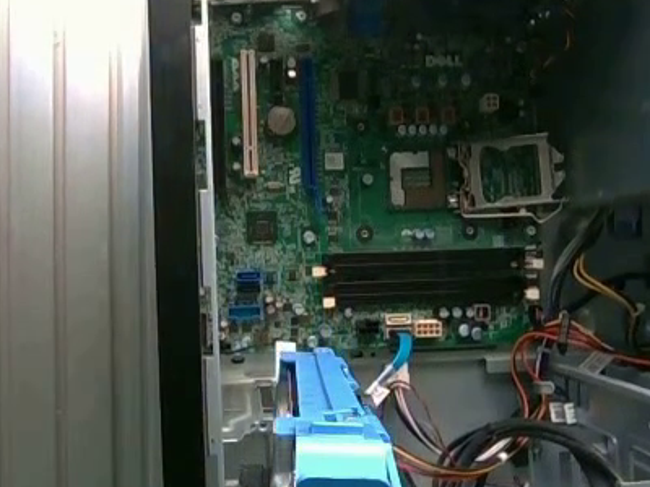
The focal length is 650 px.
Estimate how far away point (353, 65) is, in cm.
44.9
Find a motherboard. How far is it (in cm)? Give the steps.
Pixel: (385, 166)
Edge pixels: (385, 31), (385, 348)
Size in the image = 348 - 31 = 317 px
Actual size ≈ 22.2 cm
Distance from the camera = focal length × actual size / size in the image = 650 × 22.2 / 317 = 45.5 cm
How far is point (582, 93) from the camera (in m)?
0.404
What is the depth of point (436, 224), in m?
0.449
